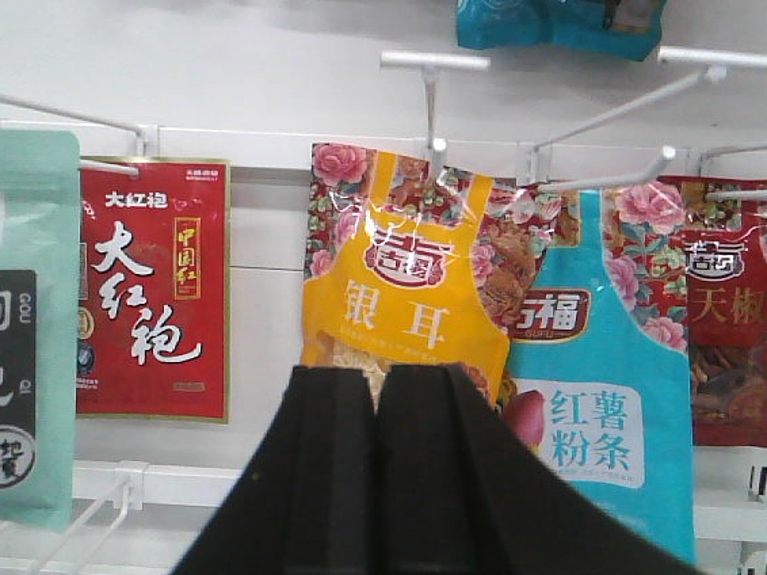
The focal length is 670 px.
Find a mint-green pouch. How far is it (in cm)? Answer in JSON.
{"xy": [11, 202], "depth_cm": 30.9}
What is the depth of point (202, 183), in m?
0.535
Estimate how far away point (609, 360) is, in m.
0.473
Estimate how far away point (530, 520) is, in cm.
7.5
